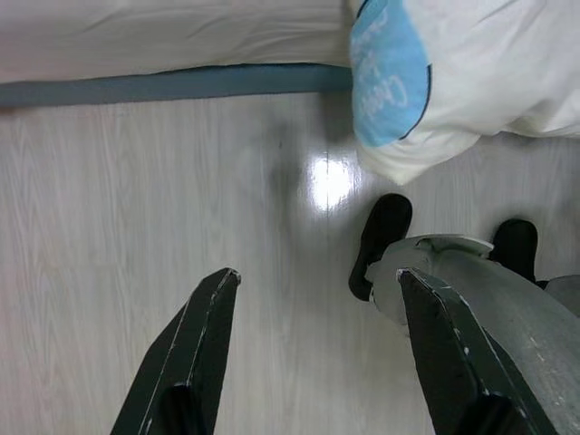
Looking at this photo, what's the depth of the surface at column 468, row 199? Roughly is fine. about 64 centimeters
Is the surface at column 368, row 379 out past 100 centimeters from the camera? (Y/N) N
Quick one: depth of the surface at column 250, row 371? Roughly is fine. about 69 centimeters
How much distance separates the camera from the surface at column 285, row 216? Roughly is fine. about 66 centimeters
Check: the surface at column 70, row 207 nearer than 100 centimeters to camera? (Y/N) Y
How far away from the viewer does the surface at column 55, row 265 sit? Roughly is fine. about 70 centimeters
